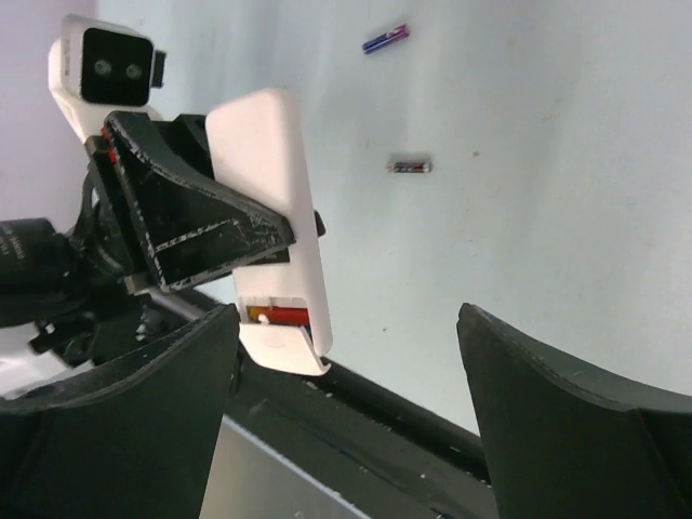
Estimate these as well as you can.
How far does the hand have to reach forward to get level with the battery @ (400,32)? 0.299 m more.
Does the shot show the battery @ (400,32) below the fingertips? No.
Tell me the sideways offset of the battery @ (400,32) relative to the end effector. For the battery @ (400,32): 0.044 m to the right.
